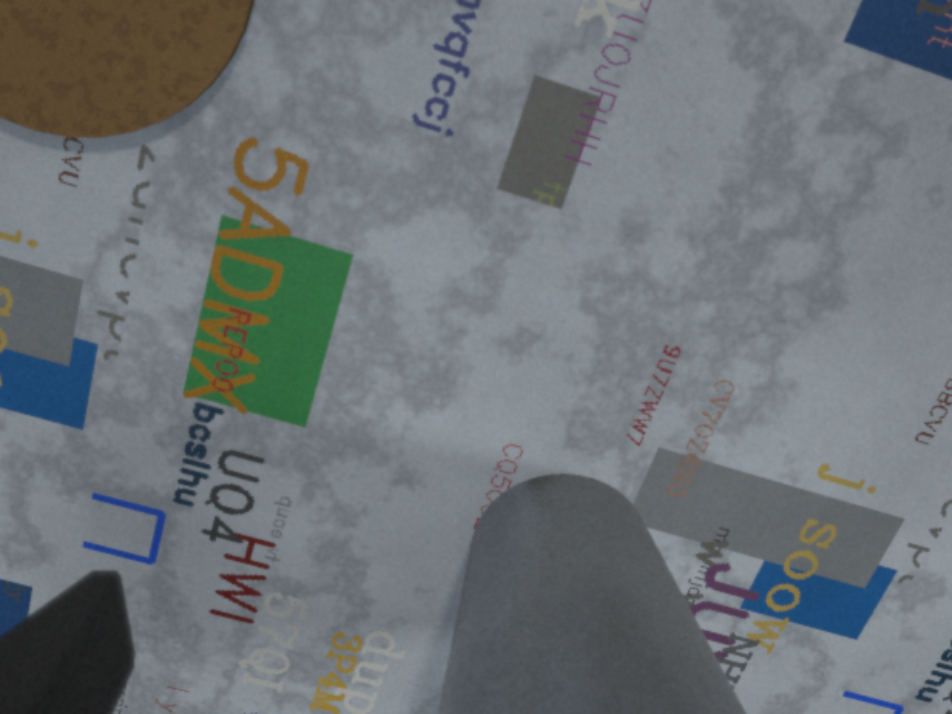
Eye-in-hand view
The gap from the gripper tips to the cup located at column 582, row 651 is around 6.9 centimeters.
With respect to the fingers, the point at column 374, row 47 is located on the left.
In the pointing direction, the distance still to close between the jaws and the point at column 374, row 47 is 13.5 centimeters.
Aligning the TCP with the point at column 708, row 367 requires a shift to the right.
